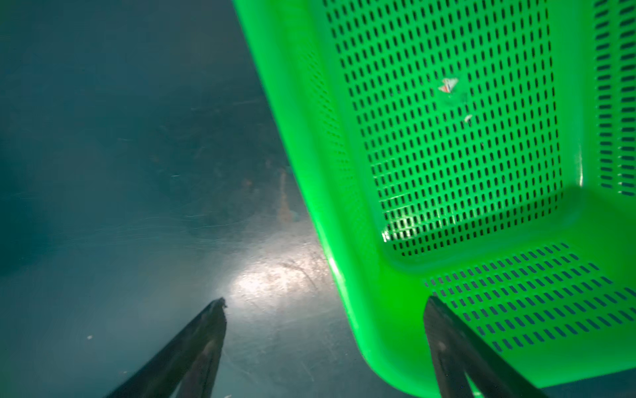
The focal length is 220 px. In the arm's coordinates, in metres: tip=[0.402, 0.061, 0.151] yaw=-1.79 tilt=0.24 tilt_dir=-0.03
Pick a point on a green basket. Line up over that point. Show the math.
Green basket: pixel (344, 206)
Going straight down, the gripper lands at: (319, 257)
Gap right in the image ~ 0.016 m
Gap up in the image ~ 0.025 m
Image right, in the arm's axes = (cos(yaw), sin(yaw)) = (cos(-1.79), sin(-1.79)) = (-0.217, -0.976)
Image up, in the arm's axes = (-sin(yaw), cos(yaw)) = (0.976, -0.217)
Move = gap right * image right + gap up * image up = 0.016 * (-0.217, -0.976) + 0.025 * (0.976, -0.217) = (0.021, -0.021) m
New position = tip + move = (0.402, 0.061) + (0.021, -0.021) = (0.423, 0.040) m
Distance to move = sqrt(0.021**2 + (-0.021)**2) = 0.030 m
Lined up before moving (within 0.02 m)? 0.030 >= 0.02, so no
